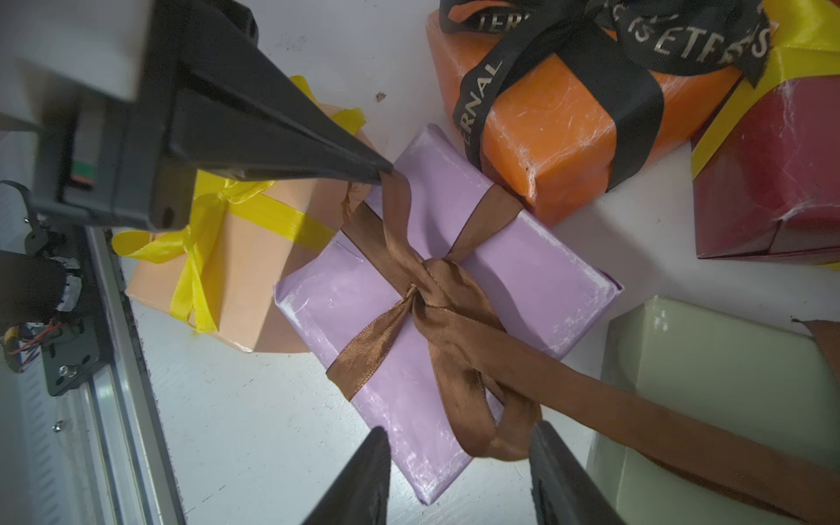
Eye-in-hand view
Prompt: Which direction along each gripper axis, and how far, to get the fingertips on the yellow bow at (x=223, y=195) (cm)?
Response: left 15 centimetres, then up 4 centimetres, then forward 15 centimetres

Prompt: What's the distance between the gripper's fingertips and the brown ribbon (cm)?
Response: 4 centimetres

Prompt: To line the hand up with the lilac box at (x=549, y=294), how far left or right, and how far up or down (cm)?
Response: right 6 centimetres, then up 1 centimetre

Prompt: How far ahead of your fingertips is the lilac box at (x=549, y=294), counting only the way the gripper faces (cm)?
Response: 7 centimetres

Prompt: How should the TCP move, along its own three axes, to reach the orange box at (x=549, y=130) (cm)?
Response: right 6 centimetres, then up 8 centimetres, then forward 11 centimetres

